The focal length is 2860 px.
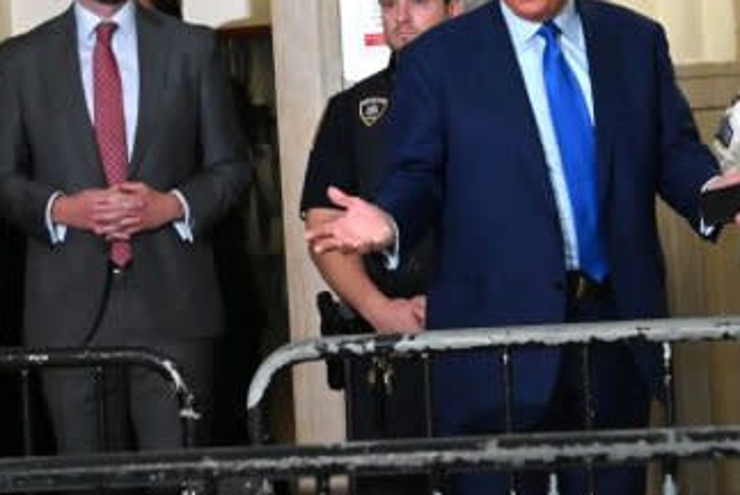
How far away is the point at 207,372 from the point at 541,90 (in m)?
1.79

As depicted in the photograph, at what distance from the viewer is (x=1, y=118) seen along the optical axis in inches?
287

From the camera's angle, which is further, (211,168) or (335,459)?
(211,168)

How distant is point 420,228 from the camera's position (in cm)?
580

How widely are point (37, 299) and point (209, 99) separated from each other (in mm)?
667

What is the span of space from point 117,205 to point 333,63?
728mm

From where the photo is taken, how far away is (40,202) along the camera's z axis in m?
7.17

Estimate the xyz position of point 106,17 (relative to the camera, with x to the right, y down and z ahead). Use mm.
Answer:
(-667, -583, 7271)

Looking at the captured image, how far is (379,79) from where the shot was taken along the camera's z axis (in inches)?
278

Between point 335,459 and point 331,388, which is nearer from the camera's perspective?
point 335,459

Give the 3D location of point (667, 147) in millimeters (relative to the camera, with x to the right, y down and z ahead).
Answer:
(617, -207, 5901)

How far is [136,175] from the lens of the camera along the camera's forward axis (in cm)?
725

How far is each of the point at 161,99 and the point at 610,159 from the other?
5.87 ft

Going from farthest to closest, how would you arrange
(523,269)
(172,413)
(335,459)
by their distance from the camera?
(172,413) → (523,269) → (335,459)

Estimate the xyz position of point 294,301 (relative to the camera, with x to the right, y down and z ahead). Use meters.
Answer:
(-0.20, 0.14, 7.47)

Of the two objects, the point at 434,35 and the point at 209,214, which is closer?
the point at 434,35

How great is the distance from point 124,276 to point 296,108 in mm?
652

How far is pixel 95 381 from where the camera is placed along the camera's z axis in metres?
7.24

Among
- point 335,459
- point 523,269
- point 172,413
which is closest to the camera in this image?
point 335,459

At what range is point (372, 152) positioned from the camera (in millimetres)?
6990

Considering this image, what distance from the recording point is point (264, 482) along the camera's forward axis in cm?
403

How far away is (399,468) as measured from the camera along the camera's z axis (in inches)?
151

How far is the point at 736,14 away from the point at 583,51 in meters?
2.93
